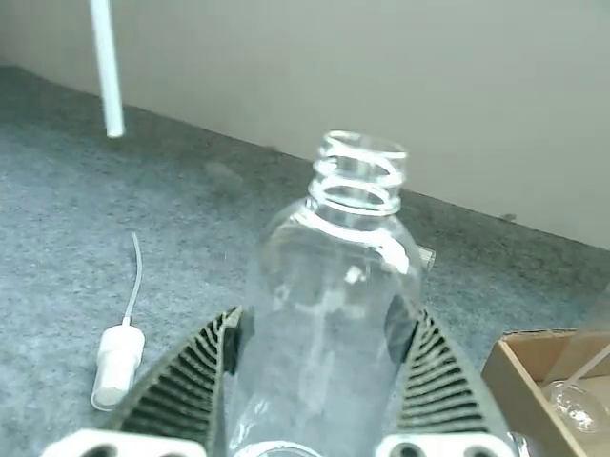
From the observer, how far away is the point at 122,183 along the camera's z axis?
0.406 m

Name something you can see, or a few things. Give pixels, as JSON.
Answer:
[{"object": "dip tube", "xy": [103, 67]}, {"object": "uncapped bottle", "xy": [329, 287]}]

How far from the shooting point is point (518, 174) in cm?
41.9

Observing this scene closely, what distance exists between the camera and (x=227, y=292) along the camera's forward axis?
302 millimetres

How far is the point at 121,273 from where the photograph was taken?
0.304 meters

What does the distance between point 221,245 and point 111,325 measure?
106mm

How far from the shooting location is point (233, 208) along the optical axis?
394mm

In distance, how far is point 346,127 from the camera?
0.468 metres

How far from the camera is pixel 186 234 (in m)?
0.351

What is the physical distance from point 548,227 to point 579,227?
27mm

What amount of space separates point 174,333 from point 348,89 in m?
0.303

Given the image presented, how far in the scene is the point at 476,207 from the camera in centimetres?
45.1

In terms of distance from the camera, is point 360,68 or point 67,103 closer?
point 360,68

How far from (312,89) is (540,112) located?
224 mm

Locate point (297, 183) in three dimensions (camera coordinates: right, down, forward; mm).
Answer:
(-19, -48, 451)

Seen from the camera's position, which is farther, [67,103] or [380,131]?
[67,103]

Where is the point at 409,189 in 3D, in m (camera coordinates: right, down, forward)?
(0.103, -0.043, 0.471)

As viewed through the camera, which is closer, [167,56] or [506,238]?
[506,238]
